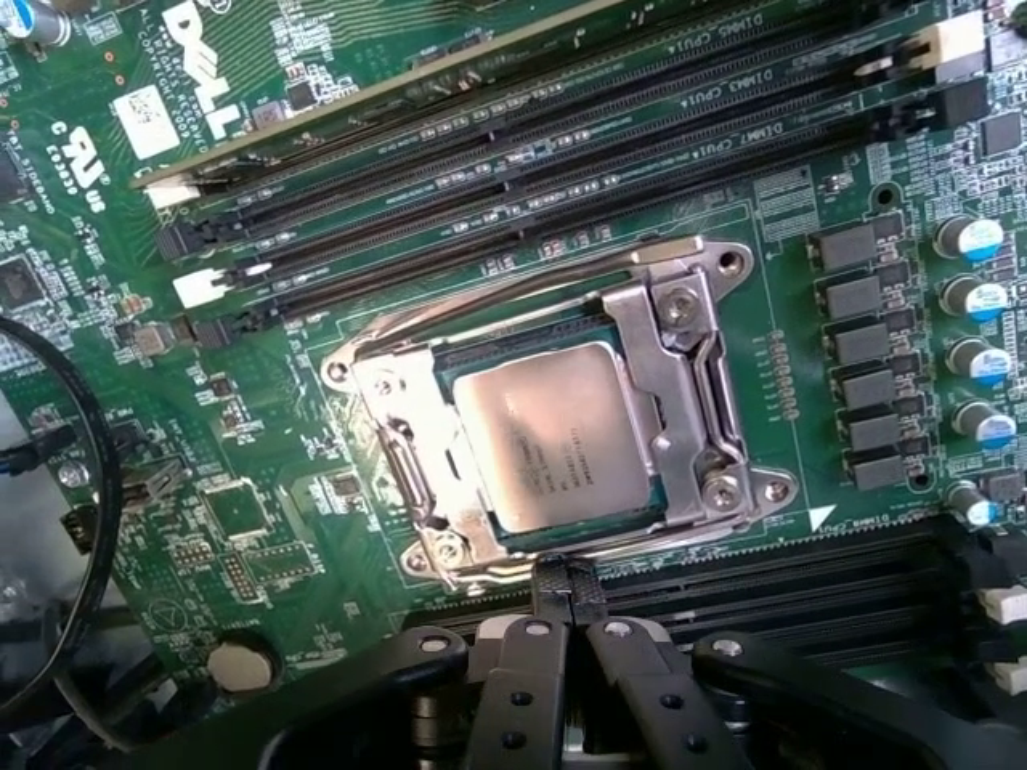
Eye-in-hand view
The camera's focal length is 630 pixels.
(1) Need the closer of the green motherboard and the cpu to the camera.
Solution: the cpu
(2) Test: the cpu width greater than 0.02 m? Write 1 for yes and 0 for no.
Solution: 1
